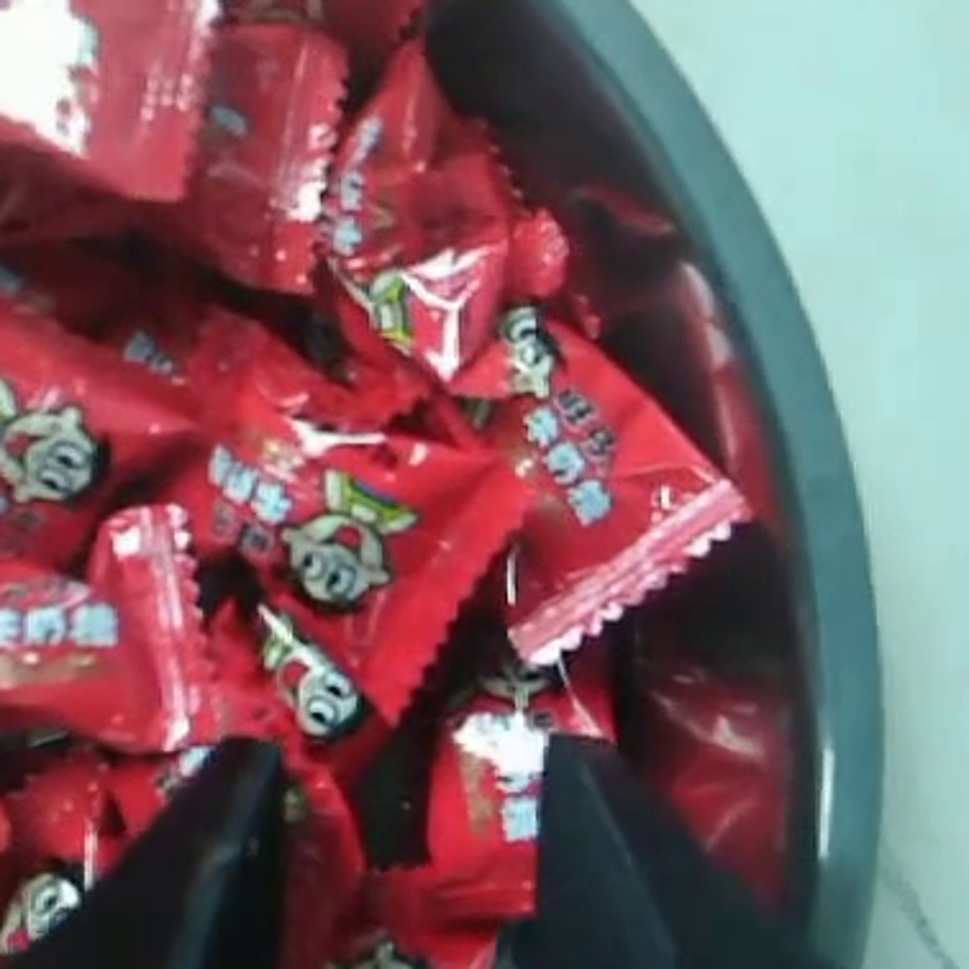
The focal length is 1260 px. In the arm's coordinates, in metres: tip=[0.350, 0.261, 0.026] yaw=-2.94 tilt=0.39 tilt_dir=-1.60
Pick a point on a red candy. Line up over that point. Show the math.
Red candy: pixel (108, 42)
Where the gripper would land: (386, 760)
Offset right in the picture ≈ -0.031 m
Offset up in the picture ≈ 0.076 m
Picture right, in the arm's axes = (cos(yaw), sin(yaw)) = (cos(-2.94), sin(-2.94)) = (-0.980, -0.200)
Picture up, in the arm's axes = (-sin(yaw), cos(yaw)) = (0.200, -0.980)
Move = offset right * picture right + offset up * picture up = -0.031 * (-0.980, -0.200) + 0.076 * (0.200, -0.980) = (0.046, -0.068) m
New position = tip + move = (0.350, 0.261) + (0.046, -0.068) = (0.396, 0.193) m
Distance to move = sqrt(0.046^2 + (-0.068)^2) = 0.082 m
Already lined up (within 0.02 m)? 0.082 >= 0.02, so no
